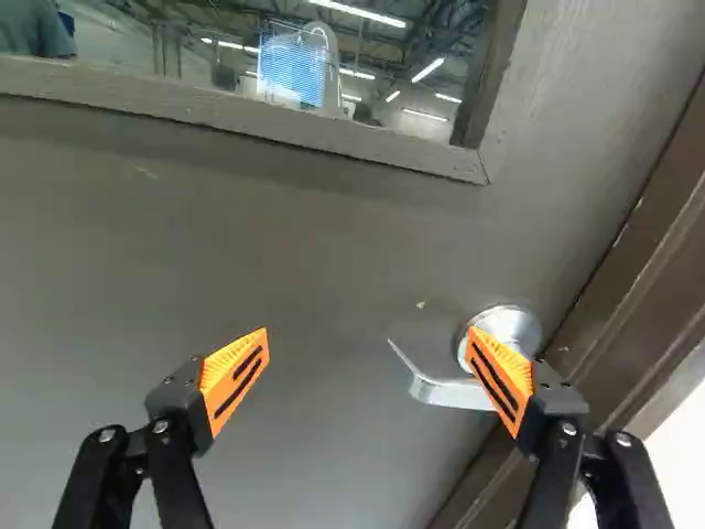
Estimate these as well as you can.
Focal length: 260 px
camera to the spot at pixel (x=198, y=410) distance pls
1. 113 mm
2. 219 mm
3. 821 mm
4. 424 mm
1.
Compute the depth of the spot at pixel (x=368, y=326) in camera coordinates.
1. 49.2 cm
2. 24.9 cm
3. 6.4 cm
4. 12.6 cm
2.
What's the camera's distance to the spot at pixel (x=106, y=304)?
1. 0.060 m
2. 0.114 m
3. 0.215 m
3.
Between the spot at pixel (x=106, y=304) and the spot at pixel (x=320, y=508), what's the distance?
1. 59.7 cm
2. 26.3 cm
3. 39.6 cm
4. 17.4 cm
3.
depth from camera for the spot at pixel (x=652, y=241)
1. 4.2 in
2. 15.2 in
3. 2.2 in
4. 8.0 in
4.
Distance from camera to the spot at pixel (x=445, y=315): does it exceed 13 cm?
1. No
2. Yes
2.
